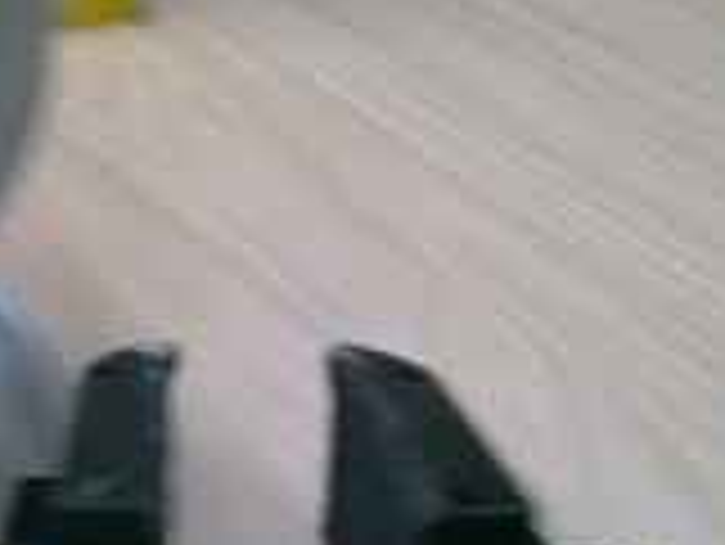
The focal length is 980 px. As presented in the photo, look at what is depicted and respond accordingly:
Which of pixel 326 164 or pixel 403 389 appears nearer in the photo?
pixel 403 389

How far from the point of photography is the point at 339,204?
272 mm

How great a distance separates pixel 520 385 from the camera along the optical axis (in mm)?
229

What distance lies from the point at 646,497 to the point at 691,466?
0.042 ft

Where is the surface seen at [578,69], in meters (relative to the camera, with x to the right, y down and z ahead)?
(0.062, -0.060, 0.319)

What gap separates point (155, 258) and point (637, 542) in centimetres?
13.2

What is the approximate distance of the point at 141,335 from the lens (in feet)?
0.770

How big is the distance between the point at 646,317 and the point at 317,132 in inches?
4.17

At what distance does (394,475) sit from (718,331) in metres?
0.177

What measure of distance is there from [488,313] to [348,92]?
9.8 centimetres

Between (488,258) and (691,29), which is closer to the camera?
(488,258)

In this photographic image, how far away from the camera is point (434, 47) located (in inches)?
12.89

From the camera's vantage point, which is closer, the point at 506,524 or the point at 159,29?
the point at 506,524

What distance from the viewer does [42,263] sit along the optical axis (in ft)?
0.826

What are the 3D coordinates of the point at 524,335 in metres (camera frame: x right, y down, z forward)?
(0.036, 0.015, 0.240)

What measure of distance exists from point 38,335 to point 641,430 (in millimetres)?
142

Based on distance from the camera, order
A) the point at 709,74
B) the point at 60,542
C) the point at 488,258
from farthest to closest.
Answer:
1. the point at 709,74
2. the point at 488,258
3. the point at 60,542

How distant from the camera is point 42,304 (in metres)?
0.241

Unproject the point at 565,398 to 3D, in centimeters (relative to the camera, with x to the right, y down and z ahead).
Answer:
(4.3, 2.8, 22.7)

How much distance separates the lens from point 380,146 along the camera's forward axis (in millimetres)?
290

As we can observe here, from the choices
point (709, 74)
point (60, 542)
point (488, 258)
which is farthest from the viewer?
point (709, 74)

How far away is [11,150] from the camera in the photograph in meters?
0.118

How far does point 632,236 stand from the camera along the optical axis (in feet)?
0.871
